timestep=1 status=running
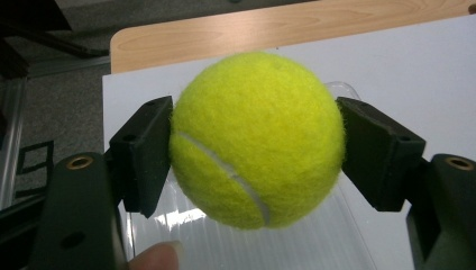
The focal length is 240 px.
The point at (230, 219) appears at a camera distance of 9.1 centimeters.
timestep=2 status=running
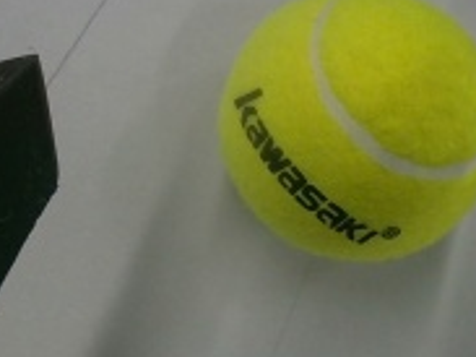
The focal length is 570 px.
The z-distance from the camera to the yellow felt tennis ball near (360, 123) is 11.0 centimeters.
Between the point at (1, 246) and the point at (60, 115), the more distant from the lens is the point at (60, 115).
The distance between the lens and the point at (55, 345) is 15.1 centimeters.
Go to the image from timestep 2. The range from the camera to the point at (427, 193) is 11.5 centimeters.
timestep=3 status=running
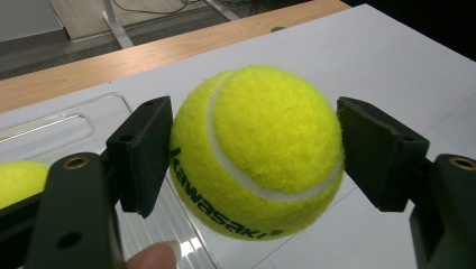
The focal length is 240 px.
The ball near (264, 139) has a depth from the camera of 7.7 centimeters.
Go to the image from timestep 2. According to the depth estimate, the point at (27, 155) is 8.3 centimeters from the camera.
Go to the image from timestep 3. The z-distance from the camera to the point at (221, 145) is 8.0 centimeters.
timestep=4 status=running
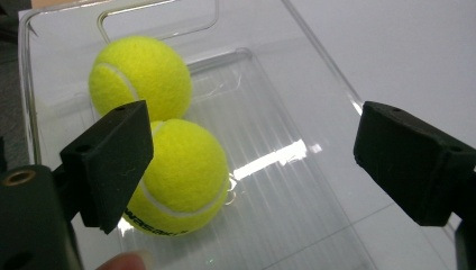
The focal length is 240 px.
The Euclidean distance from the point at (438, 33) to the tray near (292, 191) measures 26.0 centimeters.
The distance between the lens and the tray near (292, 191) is 18.2 centimeters.
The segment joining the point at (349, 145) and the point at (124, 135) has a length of 18.0 centimeters.
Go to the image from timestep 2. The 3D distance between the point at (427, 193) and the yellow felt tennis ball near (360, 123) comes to 2.1 centimeters.
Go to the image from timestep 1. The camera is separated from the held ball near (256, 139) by 7.9 centimeters.
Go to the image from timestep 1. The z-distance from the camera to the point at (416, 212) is 7.4 centimeters.
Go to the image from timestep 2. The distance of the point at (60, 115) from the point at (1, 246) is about 9.6 centimeters.
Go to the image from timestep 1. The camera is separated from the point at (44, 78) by 108.7 centimeters.
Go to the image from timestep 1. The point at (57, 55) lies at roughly 114.5 centimeters from the camera.
